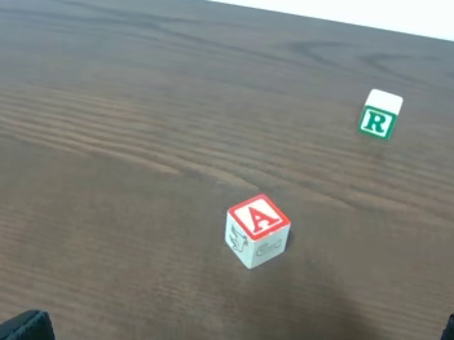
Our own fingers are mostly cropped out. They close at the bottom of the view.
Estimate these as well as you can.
Prompt: Is the block located at <259, 224> less than 3.2 inches from where the fingers end?
Response: No.

